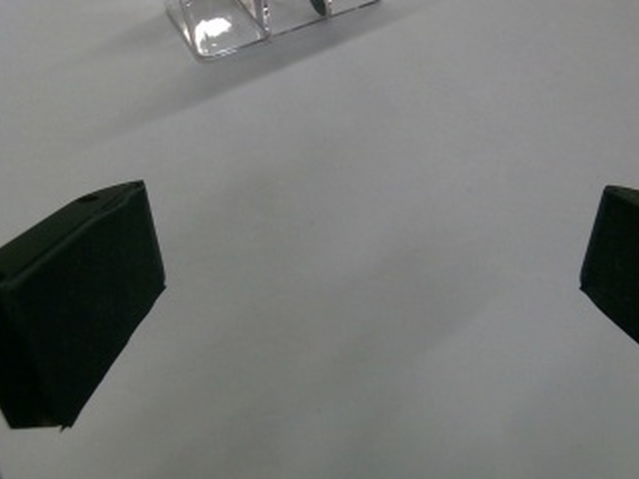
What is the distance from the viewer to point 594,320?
0.175 m

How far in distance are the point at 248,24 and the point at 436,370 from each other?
207 millimetres

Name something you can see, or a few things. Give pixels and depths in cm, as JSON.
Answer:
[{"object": "organiser", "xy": [224, 24], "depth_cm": 23.8}]

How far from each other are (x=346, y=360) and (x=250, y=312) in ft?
0.141

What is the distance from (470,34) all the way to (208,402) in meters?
0.253

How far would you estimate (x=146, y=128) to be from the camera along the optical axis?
0.225 m

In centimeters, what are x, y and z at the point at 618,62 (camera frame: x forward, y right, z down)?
(25.2, 18.3, -10.8)

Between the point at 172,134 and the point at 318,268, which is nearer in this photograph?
the point at 318,268

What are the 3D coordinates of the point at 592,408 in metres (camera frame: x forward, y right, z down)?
(0.158, 0.104, 0.065)

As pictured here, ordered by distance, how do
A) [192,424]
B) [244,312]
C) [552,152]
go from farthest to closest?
[552,152]
[244,312]
[192,424]

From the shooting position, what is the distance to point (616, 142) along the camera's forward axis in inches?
8.73

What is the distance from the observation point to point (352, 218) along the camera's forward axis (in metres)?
0.200

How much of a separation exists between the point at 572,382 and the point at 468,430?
0.047 meters

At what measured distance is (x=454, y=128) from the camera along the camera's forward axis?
22.7 cm

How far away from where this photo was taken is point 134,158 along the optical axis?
21.6 cm

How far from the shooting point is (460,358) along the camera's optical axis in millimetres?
168

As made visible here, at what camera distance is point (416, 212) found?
0.201 metres
